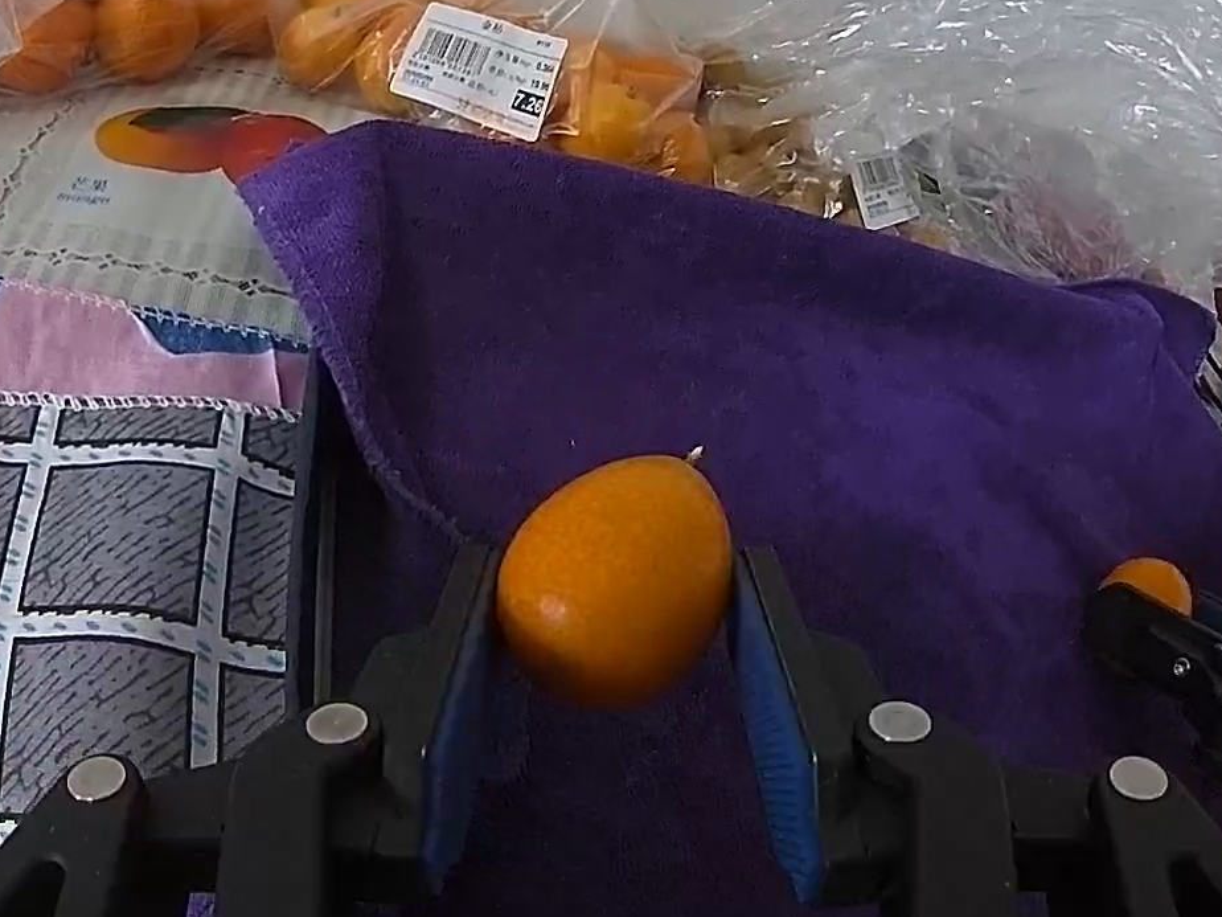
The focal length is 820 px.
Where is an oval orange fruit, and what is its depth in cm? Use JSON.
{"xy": [616, 574], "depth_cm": 10.2}
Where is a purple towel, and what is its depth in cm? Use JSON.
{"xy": [955, 443], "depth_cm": 24.0}
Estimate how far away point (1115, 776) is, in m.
0.062
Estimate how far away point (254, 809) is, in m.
0.061
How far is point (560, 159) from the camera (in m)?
0.212
